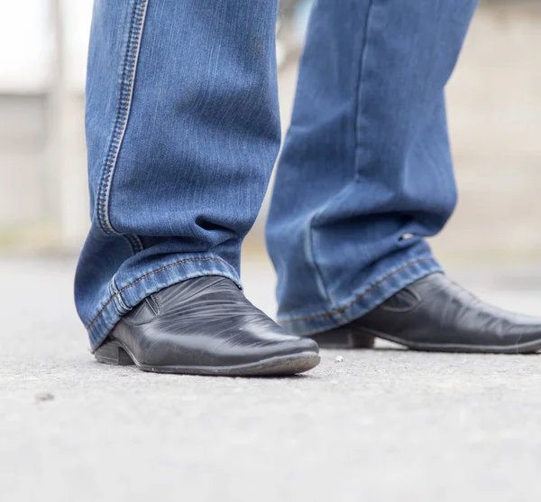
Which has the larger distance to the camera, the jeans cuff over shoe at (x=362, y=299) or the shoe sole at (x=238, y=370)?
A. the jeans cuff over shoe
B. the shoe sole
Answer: A.
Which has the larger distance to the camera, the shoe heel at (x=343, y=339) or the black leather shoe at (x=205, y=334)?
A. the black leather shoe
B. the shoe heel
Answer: B.
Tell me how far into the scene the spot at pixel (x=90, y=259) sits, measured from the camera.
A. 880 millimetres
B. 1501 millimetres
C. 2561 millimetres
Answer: B.
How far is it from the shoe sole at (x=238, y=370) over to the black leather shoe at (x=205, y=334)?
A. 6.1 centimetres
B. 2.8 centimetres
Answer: A.
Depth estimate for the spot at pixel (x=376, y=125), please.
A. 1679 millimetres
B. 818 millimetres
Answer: A.
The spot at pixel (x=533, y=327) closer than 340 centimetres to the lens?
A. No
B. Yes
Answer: B.
